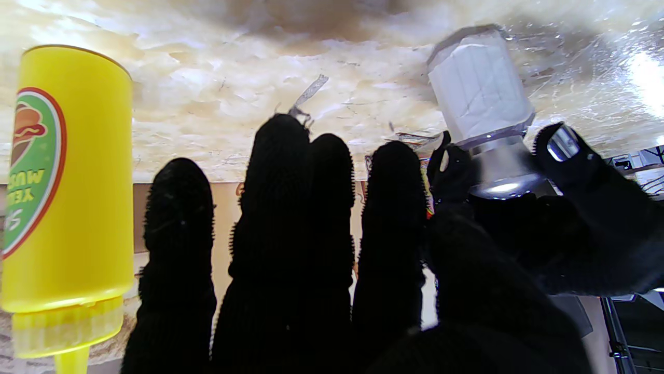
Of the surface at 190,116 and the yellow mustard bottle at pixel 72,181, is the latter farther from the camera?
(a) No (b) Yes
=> (a)
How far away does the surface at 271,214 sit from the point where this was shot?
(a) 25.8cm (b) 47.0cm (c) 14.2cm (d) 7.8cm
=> (d)
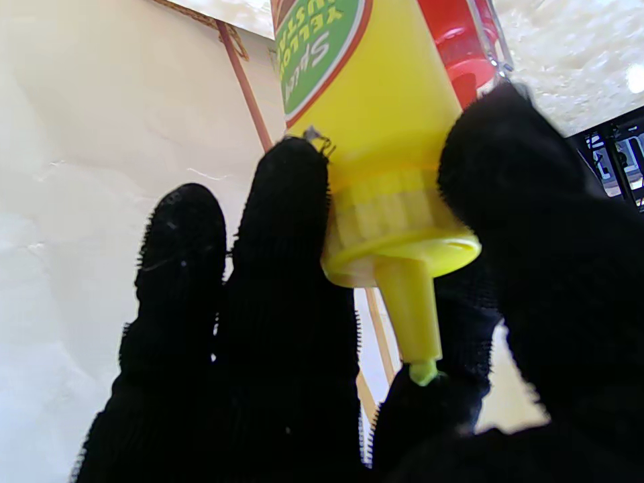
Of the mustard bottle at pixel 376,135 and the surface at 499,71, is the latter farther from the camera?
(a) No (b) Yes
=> (b)
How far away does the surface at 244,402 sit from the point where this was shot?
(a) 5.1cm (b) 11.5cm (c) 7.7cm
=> (c)
